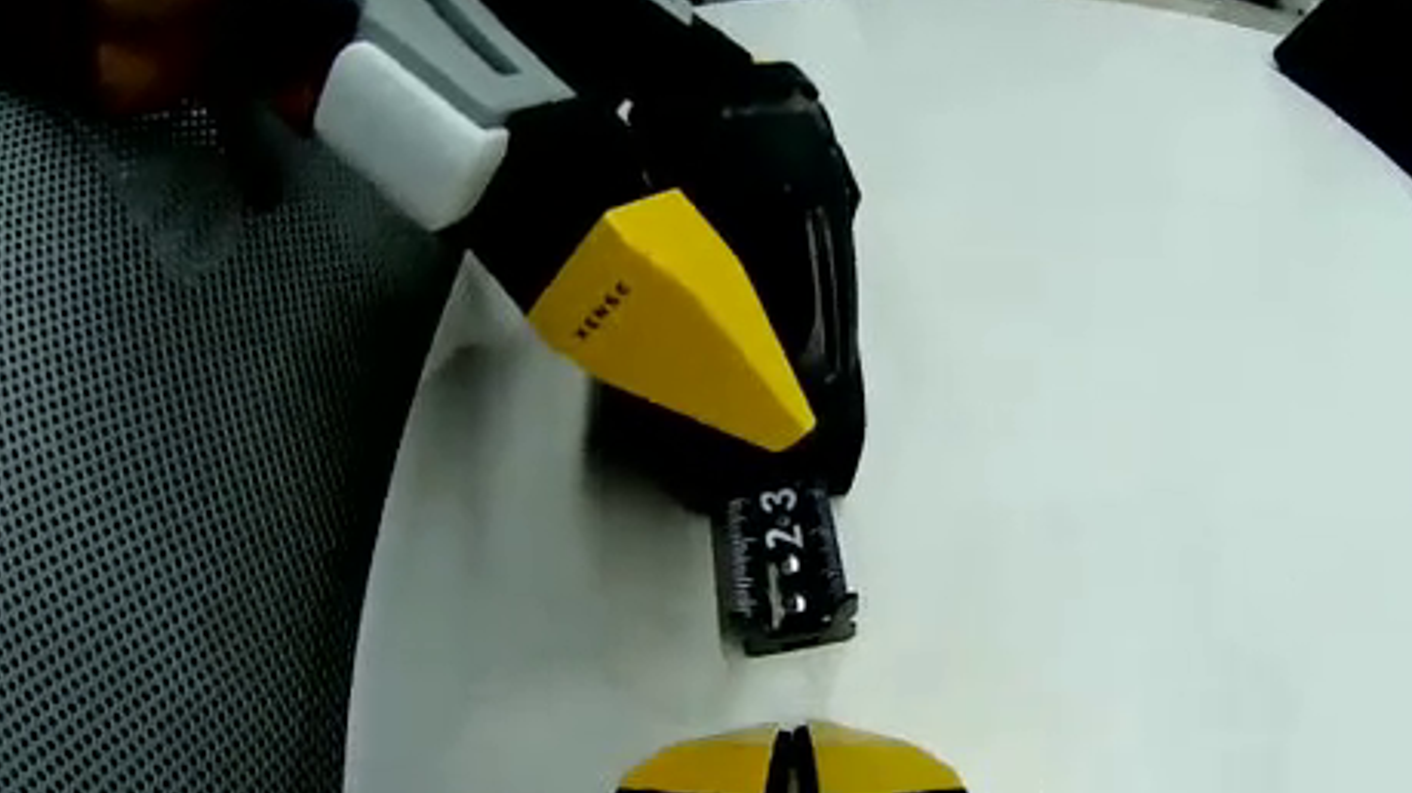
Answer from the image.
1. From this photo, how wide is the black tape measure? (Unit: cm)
approximately 2.7 cm
